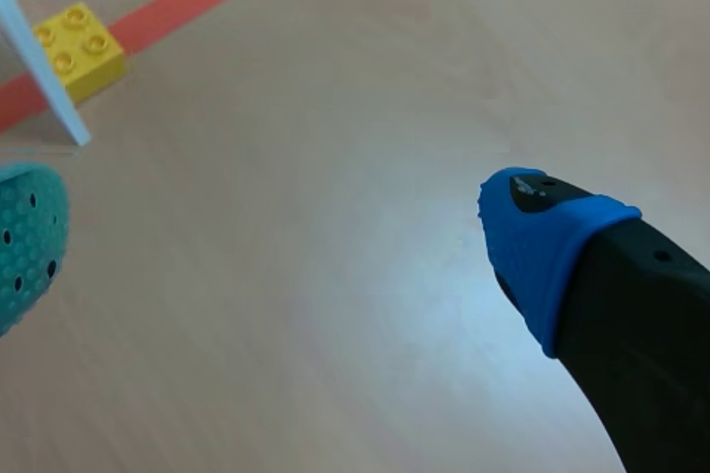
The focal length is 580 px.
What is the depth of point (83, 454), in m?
0.222
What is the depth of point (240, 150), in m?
0.267
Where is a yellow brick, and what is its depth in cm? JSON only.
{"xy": [77, 51], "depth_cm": 25.3}
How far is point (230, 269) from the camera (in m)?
0.250
